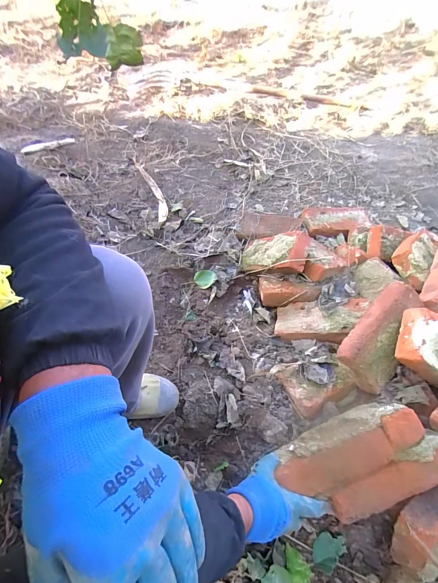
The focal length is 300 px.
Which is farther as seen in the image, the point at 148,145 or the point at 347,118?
the point at 347,118

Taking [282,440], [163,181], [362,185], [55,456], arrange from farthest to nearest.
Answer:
[362,185], [163,181], [282,440], [55,456]

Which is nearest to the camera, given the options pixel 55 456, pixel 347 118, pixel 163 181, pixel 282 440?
pixel 55 456

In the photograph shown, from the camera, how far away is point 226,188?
1.210 meters

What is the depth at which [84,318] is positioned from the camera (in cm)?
23.5

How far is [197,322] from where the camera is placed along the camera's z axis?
2.778 ft

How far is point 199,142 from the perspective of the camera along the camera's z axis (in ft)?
4.154

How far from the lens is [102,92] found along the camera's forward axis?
1.301 meters

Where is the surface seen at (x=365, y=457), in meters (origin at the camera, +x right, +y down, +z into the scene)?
(0.242, 0.274, 0.493)

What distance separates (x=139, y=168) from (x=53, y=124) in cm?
39.7

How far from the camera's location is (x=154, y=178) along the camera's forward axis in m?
1.101

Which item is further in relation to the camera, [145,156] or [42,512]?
[145,156]

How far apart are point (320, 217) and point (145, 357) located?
32.07 inches

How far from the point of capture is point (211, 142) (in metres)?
1.286

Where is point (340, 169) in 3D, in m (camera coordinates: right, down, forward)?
(0.513, -0.513, 1.257)

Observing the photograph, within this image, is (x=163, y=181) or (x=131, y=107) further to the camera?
(x=131, y=107)

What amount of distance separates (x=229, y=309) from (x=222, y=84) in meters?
1.310

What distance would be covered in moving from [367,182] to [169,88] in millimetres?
998

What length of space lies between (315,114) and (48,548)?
1715mm

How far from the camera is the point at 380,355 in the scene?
1.963 feet

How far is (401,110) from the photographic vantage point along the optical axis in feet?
4.687

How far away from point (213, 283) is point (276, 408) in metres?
0.401

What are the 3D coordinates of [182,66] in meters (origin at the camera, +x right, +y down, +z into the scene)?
(-0.191, -1.190, 1.579)
